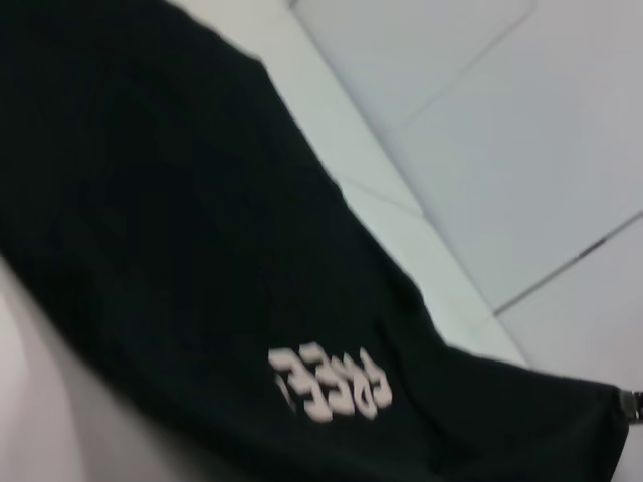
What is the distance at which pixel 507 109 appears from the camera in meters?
1.080

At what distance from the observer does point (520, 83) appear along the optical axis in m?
1.076

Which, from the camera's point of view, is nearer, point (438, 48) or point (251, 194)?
point (251, 194)

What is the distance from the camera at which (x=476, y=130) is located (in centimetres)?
110.3

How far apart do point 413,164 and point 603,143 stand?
0.322 metres

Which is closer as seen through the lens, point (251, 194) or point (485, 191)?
point (251, 194)

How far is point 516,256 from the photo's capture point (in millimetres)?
1022

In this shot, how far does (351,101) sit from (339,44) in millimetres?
141

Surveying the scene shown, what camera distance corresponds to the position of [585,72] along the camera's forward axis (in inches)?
40.19

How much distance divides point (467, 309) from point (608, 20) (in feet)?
1.793

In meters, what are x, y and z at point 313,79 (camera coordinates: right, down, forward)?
(-0.001, -0.290, 1.075)

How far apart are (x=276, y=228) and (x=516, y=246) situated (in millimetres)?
630

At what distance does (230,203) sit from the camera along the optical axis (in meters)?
0.482

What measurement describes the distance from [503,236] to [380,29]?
19.82 inches

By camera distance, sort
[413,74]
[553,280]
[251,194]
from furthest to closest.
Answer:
1. [413,74]
2. [553,280]
3. [251,194]

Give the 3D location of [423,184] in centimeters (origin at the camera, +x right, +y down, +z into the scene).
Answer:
(20.2, -11.3, 113.7)

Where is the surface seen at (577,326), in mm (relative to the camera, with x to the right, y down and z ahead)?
(406, 127, 954)

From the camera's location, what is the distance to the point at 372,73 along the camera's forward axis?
1.238 metres

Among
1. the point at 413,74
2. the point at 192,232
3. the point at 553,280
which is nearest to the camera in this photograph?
the point at 192,232

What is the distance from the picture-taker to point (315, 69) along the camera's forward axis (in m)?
1.155

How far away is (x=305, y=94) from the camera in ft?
3.126

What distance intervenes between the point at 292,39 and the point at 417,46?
244mm
